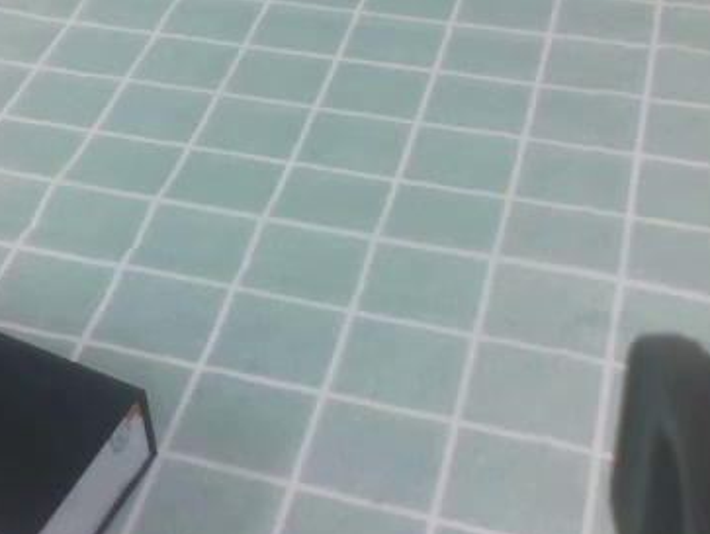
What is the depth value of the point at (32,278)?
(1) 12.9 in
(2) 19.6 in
2
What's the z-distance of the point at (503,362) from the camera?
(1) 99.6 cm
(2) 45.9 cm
2
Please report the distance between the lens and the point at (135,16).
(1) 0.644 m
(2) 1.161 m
1
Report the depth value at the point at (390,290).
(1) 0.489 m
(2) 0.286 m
1
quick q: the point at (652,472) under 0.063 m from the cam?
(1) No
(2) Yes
1
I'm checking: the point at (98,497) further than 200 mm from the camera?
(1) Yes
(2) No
1
